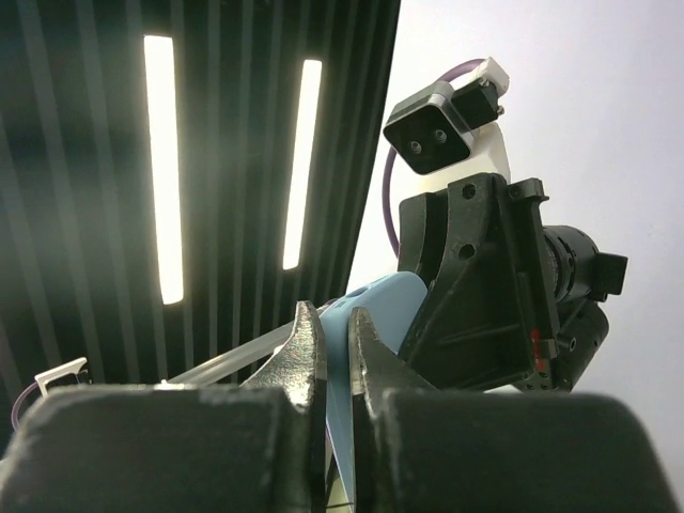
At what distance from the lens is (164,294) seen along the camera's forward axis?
6.703ft

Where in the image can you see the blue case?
[377,319]

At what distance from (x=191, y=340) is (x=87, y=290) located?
2.204 feet

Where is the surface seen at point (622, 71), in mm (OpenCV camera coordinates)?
(363, -249, 543)

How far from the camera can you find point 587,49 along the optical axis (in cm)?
56.2

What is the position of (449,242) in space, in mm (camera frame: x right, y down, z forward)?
(50, -9, 204)

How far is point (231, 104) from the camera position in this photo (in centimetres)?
187.7

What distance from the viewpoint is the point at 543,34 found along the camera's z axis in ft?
1.948

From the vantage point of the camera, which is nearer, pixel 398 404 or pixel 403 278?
pixel 398 404

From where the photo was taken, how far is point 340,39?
2152 mm

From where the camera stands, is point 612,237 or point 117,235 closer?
point 612,237

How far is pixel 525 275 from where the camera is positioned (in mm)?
203

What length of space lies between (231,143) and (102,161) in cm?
56.6

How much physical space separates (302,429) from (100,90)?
1809 millimetres

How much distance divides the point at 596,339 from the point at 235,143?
6.261 ft

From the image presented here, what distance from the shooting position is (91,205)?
1643 mm

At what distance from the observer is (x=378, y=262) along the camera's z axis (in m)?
0.955

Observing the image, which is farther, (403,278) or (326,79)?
(326,79)
